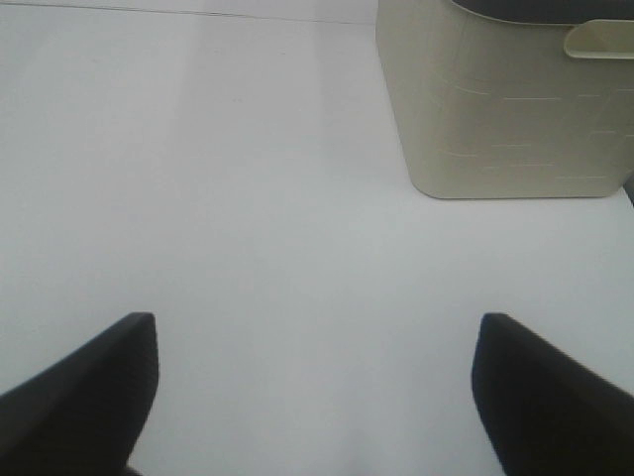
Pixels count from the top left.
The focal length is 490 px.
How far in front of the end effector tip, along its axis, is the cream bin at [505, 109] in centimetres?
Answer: 29.8
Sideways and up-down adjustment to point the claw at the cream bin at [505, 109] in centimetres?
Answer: right: 15.6; up: 1.3
